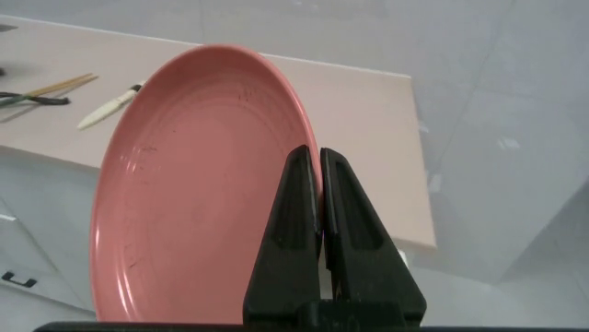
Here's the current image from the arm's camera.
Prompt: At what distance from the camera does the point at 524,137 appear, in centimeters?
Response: ~85.6 cm

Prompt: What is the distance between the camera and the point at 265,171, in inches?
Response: ~5.6 in

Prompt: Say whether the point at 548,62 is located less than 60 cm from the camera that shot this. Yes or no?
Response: No

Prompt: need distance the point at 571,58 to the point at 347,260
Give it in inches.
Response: ~38.0 in

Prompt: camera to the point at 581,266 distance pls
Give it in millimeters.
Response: ~1315 mm

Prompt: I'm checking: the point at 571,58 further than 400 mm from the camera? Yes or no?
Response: Yes

